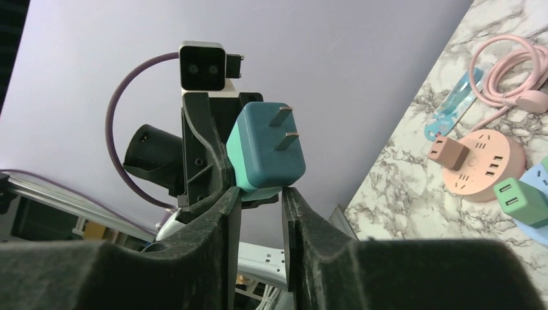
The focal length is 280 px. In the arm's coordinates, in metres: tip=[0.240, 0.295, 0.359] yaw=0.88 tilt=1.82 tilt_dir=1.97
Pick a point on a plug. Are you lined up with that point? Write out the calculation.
Plug: pixel (265, 152)
Going straight down, the gripper lands at: (263, 191)
Offset right in the picture ~ 0.024 m
Offset up in the picture ~ -0.014 m (as if seen from straight overhead; perspective puts the point's pixel above the landing spot)
Picture right, in the arm's axes = (cos(yaw), sin(yaw)) = (cos(0.88), sin(0.88)) = (0.637, 0.771)
Picture up, in the arm's axes = (-sin(yaw), cos(yaw)) = (-0.771, 0.637)
Move = offset right * picture right + offset up * picture up = 0.024 * (0.637, 0.771) + (-0.014) * (-0.771, 0.637) = (0.026, 0.010) m
Target = tip + move = (0.240, 0.295) + (0.026, 0.010) = (0.266, 0.305) m
Length of the move = sqrt(0.026**2 + 0.010**2) = 0.028 m
Lined up (within 0.02 m)? 0.028 >= 0.02, so no
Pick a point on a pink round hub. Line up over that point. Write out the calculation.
Pink round hub: pixel (481, 165)
Going straight down, the gripper lands at: (263, 191)
Offset right in the picture ~ 0.078 m
Offset up in the picture ~ 0.237 m
Picture right, in the arm's axes = (cos(yaw), sin(yaw)) = (cos(0.88), sin(0.88)) = (0.637, 0.771)
Picture up, in the arm's axes = (-sin(yaw), cos(yaw)) = (-0.771, 0.637)
Move = offset right * picture right + offset up * picture up = 0.078 * (0.637, 0.771) + 0.237 * (-0.771, 0.637) = (-0.133, 0.211) m
Target = tip + move = (0.240, 0.295) + (-0.133, 0.211) = (0.107, 0.506) m
Length of the move = sqrt((-0.133)**2 + 0.211**2) = 0.249 m
Already lined up (within 0.02 m)? 0.249 >= 0.02, so no
